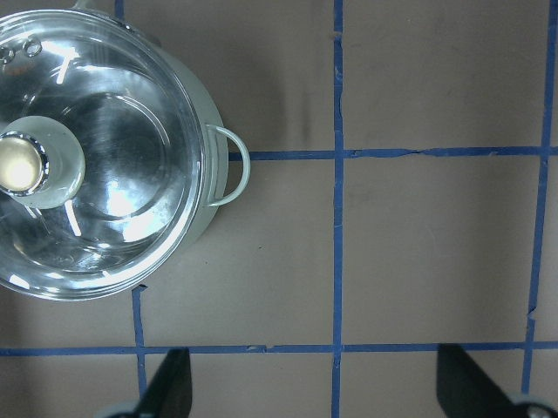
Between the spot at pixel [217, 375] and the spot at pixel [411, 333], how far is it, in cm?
Roughly 24.7 cm

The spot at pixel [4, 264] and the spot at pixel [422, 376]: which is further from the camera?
The spot at pixel [422, 376]

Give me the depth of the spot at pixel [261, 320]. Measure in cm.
Roughly 49.5 cm

